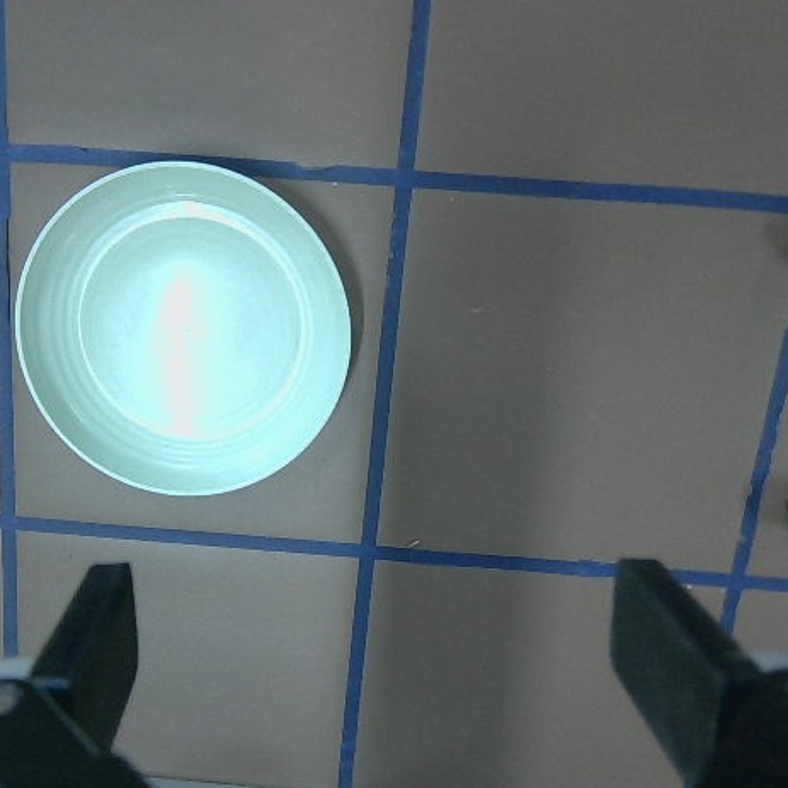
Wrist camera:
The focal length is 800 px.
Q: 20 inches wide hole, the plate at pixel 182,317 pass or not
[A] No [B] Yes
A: [B] Yes
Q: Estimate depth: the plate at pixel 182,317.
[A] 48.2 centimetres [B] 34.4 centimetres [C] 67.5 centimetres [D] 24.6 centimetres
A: [A] 48.2 centimetres
